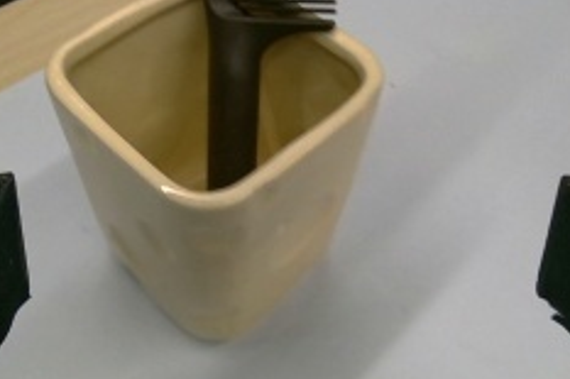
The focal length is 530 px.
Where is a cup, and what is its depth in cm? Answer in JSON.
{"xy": [130, 201], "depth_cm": 15.7}
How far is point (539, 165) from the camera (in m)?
0.28
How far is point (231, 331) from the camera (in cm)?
20.6
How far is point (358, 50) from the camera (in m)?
0.16
